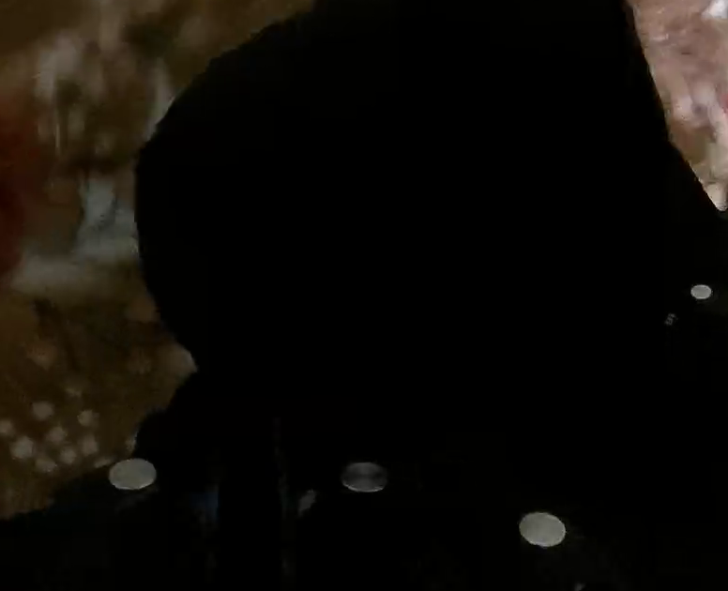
**From the camera's point of view, is the spot at (39, 215) more than 6.4 centimetres away? (yes/no)**
Yes

**The spot at (653, 49) or the spot at (87, 411), farther from camera?**
spot at (653, 49)

**How much distance separates the camera from the spot at (6, 266)? Give it in centimetres.**
14.8

**i need the depth for the spot at (56, 411)
Give it in centimetres.**
14.9

**Distance, the spot at (87, 411) to the spot at (56, 411)? Give it in centimetres.**
0.9

**What is the depth value of the spot at (31, 217)? Give it in centimetres.**
15.2

